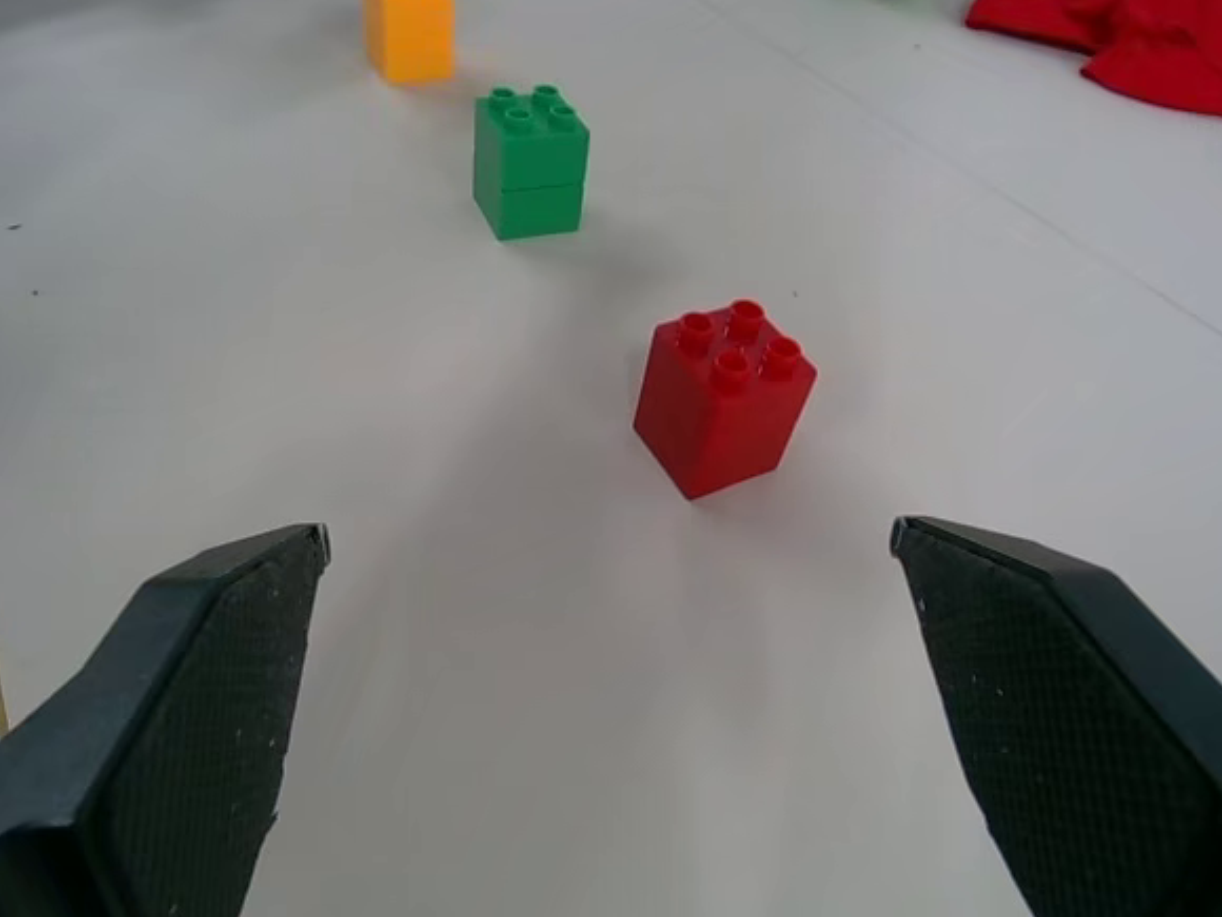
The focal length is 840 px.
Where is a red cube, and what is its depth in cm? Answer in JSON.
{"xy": [727, 382], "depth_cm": 20.1}
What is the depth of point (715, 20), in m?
0.458
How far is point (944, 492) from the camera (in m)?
0.235
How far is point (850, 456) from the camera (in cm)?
24.1
